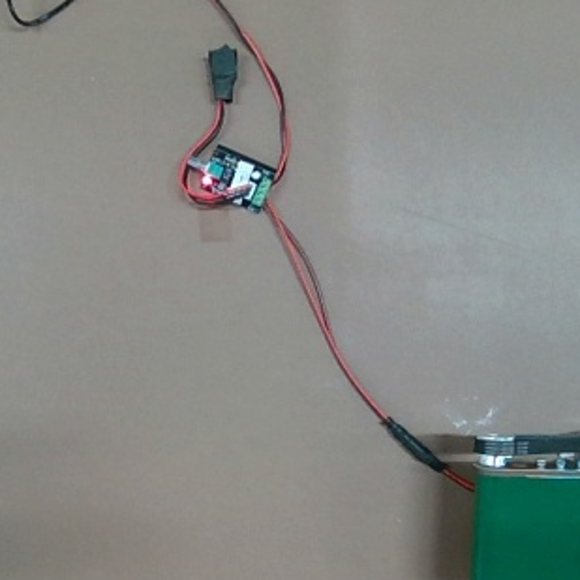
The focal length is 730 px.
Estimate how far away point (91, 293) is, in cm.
56.0
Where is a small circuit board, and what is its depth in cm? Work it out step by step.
Location: (231, 171)
Endpoints: (207, 165), (267, 192)
Size in the image = √((267 - 207)² + (192 - 165)²) = 66 px
Physical size ≈ 4.9 cm
Depth = focal length × physical size / size in the image = 730 × 4.9 / 66 = 54.2 cm
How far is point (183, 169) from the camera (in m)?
0.549
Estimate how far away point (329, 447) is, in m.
0.572
